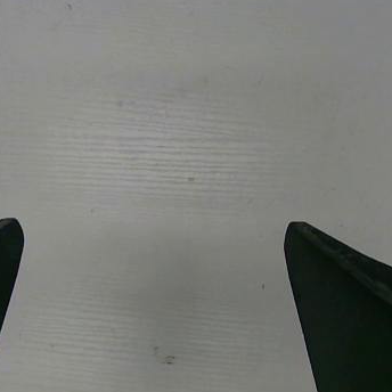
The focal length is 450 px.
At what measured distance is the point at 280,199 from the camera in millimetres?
320

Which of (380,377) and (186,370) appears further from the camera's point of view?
(186,370)

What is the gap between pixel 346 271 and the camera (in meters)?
0.102

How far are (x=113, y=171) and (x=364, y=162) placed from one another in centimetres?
17.9

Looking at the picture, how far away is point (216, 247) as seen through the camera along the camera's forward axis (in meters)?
0.318

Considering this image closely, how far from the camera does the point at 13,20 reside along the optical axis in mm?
314

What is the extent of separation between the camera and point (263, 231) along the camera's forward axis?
1.047 ft

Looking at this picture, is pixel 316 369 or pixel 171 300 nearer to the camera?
pixel 316 369

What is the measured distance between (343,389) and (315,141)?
238 mm

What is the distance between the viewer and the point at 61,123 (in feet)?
1.031

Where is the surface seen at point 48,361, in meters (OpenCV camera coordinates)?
(-0.106, 0.119, 0.316)

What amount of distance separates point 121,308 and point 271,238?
118 millimetres

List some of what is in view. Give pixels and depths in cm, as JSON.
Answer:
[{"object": "bare white dinner table", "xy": [175, 69], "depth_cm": 31.9}]

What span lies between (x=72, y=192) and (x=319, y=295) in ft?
0.760

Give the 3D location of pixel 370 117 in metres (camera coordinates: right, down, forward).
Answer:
(0.125, -0.056, 0.324)

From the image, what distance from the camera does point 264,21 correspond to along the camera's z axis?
12.70 inches

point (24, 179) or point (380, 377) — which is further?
point (24, 179)

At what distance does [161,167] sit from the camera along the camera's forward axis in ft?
1.043
